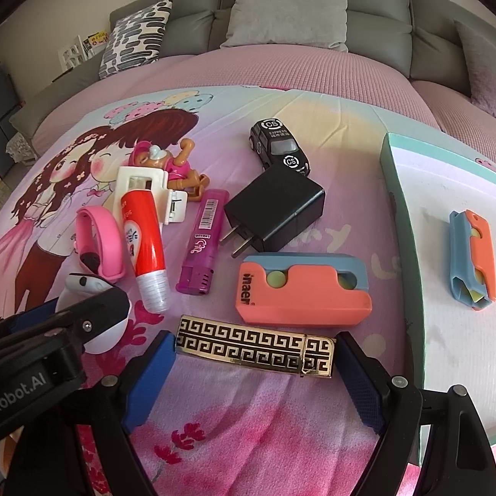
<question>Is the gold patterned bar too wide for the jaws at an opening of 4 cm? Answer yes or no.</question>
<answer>no</answer>
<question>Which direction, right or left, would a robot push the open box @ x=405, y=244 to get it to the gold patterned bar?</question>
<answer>left</answer>
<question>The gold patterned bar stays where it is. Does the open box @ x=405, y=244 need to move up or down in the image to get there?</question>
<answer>down</answer>
